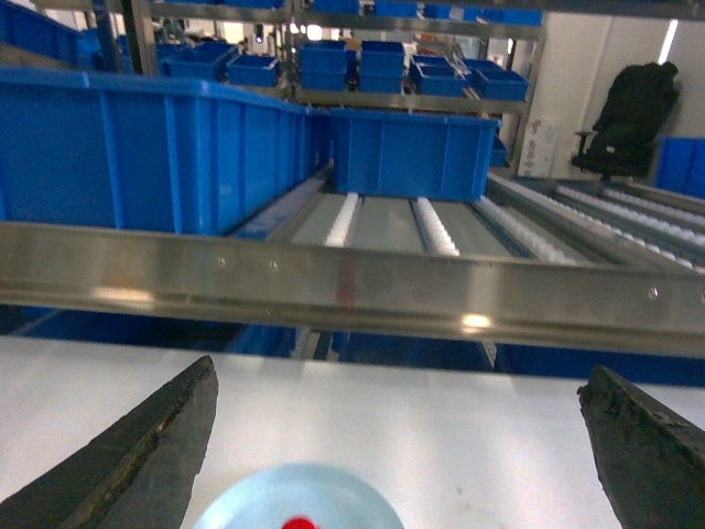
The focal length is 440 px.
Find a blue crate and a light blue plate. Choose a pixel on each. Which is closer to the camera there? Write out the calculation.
Blue crate: pixel (390, 153), depth ≈ 92.0 cm
Light blue plate: pixel (326, 495), depth ≈ 39.9 cm
Comparison: 39.9 < 92.0
Closer to the camera: light blue plate
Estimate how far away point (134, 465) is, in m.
0.07
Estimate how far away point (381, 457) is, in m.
0.45
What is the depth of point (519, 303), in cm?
48.4
